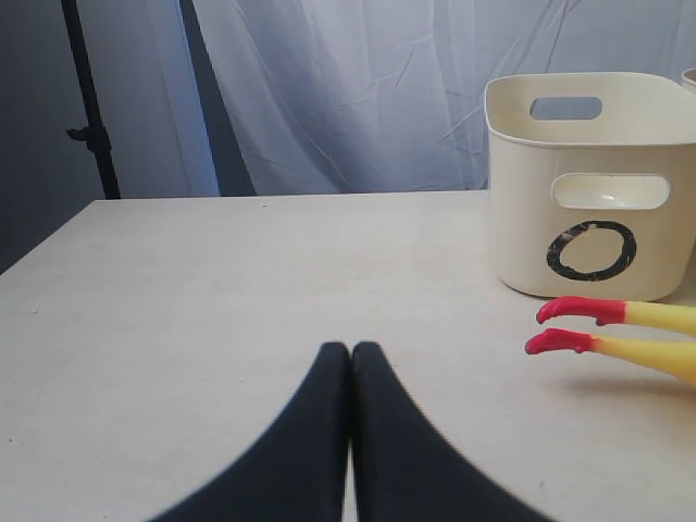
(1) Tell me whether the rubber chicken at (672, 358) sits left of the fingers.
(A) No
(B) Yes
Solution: A
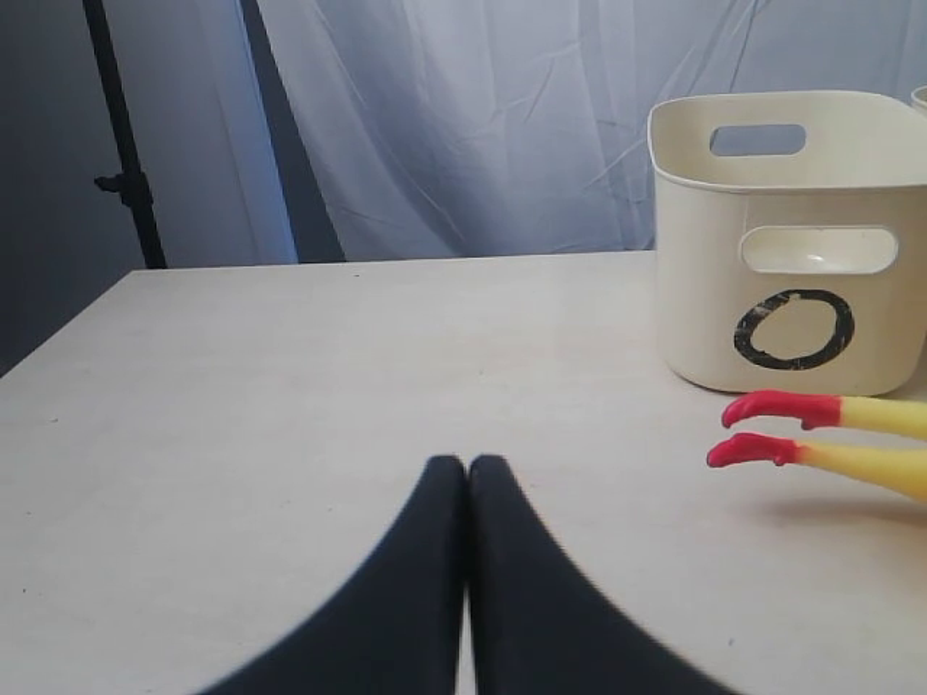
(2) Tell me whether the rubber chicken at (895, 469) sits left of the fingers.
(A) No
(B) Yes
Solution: A
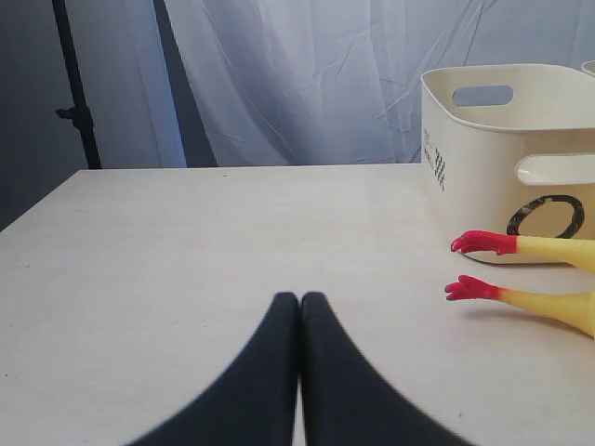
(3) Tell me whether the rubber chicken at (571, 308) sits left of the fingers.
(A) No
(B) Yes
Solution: A
